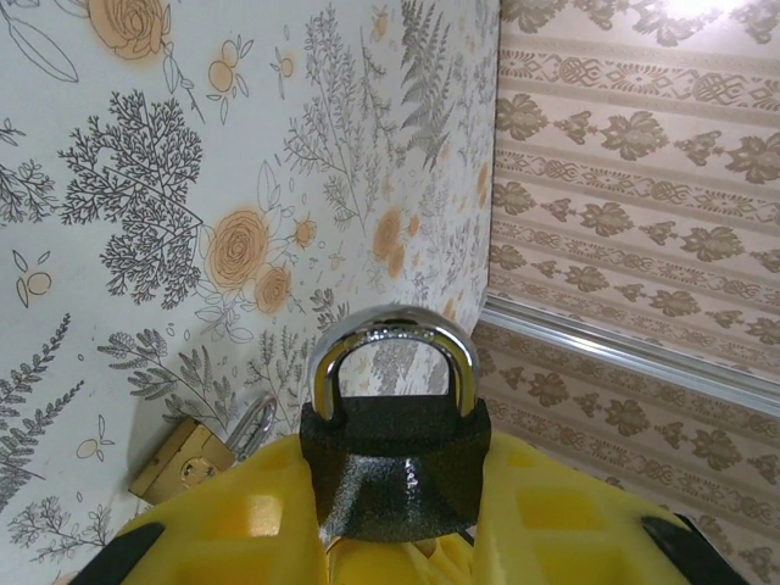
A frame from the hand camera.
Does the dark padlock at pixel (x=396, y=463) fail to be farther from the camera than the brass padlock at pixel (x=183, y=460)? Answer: yes
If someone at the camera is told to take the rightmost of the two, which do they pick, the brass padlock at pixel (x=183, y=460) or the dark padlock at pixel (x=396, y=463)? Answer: the dark padlock
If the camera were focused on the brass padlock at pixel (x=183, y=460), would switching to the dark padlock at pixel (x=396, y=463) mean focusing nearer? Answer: yes
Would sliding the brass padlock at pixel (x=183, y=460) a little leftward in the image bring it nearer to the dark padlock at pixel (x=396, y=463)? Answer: no
